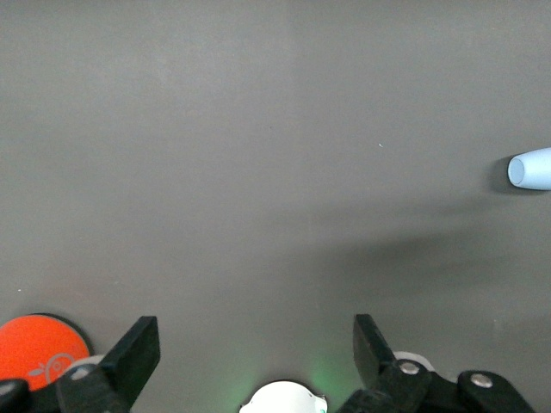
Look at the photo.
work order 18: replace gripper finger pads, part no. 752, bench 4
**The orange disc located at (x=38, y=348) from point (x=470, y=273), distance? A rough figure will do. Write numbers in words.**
eight hundred fourteen millimetres

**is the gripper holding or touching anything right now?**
it doesn't look like it's holding anything, as there's nothing between its black fingers.

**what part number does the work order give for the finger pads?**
the part number given is 752.

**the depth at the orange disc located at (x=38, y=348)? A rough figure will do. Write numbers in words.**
five hundred eighty-eight millimetres

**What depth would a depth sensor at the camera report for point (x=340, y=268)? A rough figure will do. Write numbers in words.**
six hundred thirty-eight millimetres

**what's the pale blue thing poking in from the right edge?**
a smooth, rounded-off cylindrical object, partly cut off

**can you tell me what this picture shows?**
a plain grey surface seen from above, with a round orange object at the lower left, a pale blue object at the right edge, a white rounded object at the bottom and black gripper fingers in view.

